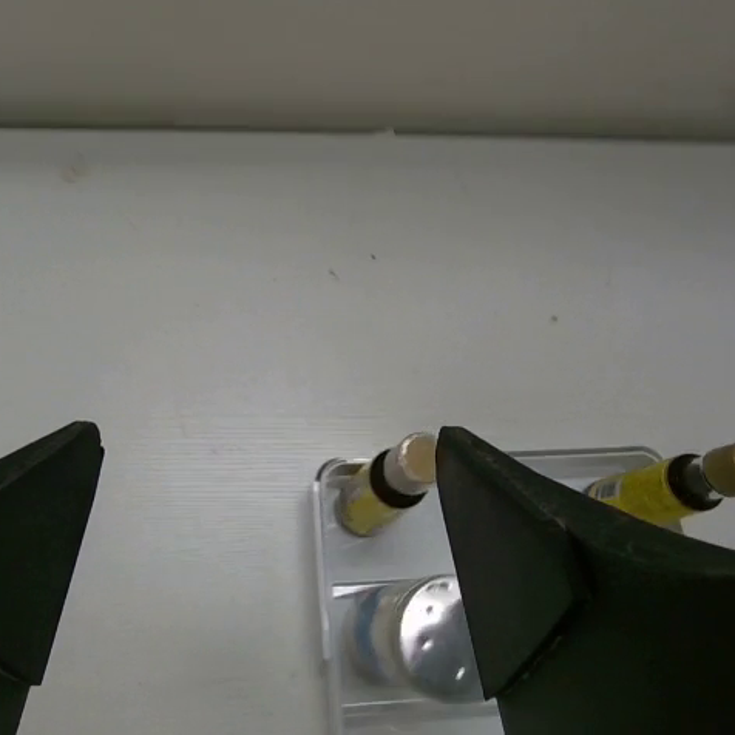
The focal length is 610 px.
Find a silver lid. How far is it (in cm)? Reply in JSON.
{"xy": [433, 635], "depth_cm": 28.3}
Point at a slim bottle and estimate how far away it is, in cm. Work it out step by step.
Pixel: (680, 487)
Edge pixels: (676, 458), (692, 513)
Size in pixels = sqrt((692 - 676)**2 + (513 - 458)**2) = 57 px
Physical size ~ 3.4 cm
Distance from the camera = focal length * physical size / size in pixels = 610 * 3.4 / 57 = 36.4 cm
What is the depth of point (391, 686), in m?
0.412
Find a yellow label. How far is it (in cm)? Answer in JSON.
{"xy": [643, 494], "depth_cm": 40.1}
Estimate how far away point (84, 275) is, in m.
0.527
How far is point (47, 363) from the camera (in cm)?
49.2
